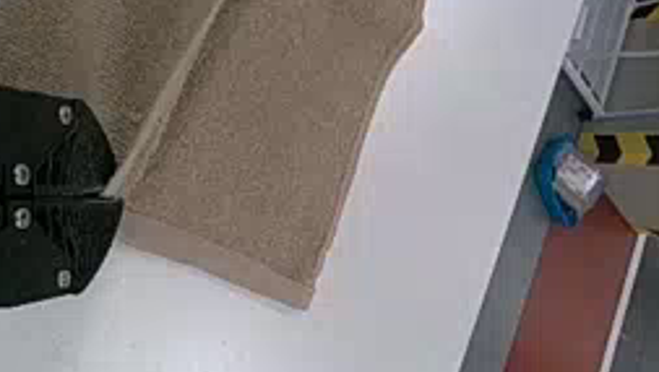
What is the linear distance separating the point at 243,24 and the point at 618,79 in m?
2.318

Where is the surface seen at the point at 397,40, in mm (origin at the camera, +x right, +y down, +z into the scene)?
(45, -97, 378)

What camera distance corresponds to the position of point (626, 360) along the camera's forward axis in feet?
9.500

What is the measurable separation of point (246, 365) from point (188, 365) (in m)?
0.037

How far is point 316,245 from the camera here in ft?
1.126

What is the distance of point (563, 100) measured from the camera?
2.210m

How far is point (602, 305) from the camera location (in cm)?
265.0

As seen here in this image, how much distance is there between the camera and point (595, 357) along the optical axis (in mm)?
2634

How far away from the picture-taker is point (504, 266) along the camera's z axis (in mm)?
2044

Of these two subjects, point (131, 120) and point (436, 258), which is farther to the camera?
point (436, 258)

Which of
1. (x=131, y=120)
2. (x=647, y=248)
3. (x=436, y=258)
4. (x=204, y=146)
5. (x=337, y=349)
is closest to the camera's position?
(x=131, y=120)

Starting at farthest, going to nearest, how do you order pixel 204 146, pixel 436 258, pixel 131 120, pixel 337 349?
pixel 436 258 > pixel 337 349 > pixel 204 146 > pixel 131 120

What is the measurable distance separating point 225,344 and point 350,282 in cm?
9.8

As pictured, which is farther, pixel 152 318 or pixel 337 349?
pixel 337 349

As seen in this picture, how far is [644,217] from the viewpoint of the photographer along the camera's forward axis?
2.597 m

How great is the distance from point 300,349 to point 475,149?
0.215m

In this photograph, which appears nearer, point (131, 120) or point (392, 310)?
point (131, 120)

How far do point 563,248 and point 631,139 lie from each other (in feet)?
1.646

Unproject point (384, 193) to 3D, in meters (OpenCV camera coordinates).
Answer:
(0.037, 0.005, 0.390)

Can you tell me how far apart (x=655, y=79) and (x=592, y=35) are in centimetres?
28.4

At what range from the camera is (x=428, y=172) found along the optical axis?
16.51 inches

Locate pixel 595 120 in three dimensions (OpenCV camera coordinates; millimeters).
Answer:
(1057, -259, 2287)

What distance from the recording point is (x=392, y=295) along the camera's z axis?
40.2cm
